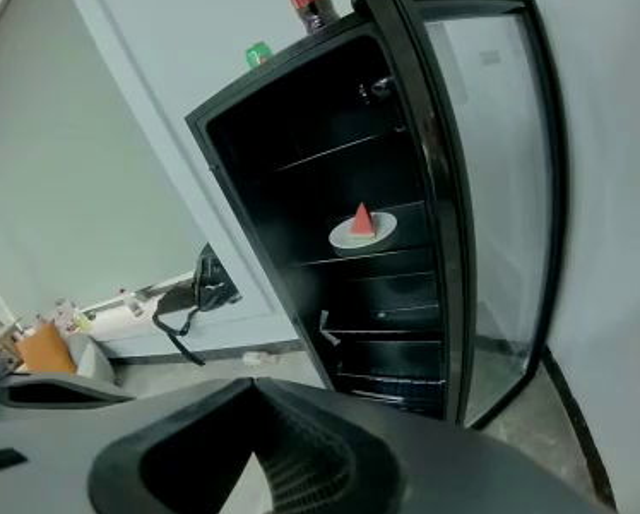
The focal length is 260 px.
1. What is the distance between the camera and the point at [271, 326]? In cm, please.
approximately 117.8 cm
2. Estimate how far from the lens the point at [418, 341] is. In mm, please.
approximately 844 mm
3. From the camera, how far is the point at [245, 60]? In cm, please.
approximately 58.9 cm
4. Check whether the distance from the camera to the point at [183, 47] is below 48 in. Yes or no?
yes
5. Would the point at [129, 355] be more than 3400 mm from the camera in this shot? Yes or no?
no
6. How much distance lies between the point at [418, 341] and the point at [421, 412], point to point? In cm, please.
approximately 24.4 cm
